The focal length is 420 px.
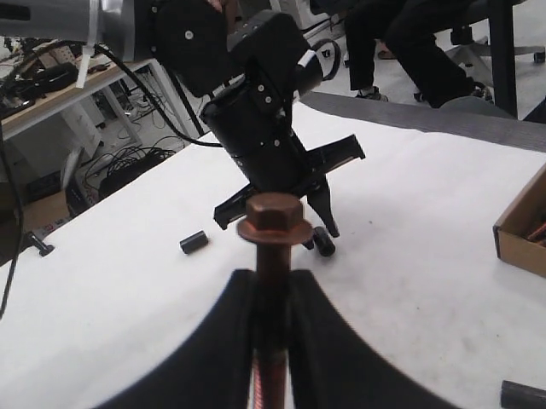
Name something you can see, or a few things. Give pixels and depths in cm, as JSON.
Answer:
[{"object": "bolt", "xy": [273, 224], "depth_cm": 10.7}]

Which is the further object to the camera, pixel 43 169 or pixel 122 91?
pixel 122 91

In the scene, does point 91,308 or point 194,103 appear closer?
point 91,308

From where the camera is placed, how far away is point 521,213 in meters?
0.37

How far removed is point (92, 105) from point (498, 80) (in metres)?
2.96

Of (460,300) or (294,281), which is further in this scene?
(460,300)

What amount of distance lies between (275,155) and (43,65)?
78.99 inches

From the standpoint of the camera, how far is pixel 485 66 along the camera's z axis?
198.7 centimetres

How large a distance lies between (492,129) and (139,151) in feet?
8.16

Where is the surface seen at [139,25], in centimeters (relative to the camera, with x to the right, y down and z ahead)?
(-9.9, -11.9, 31.1)

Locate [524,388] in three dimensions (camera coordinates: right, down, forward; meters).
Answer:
(0.162, 0.131, 0.272)

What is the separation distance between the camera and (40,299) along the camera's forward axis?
0.56m

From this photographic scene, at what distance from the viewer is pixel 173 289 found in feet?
1.60

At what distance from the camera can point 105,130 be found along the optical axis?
3419mm

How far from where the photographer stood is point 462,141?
0.53 metres

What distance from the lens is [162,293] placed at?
49.0 cm

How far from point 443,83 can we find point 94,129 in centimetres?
250.9

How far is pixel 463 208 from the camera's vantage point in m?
0.44
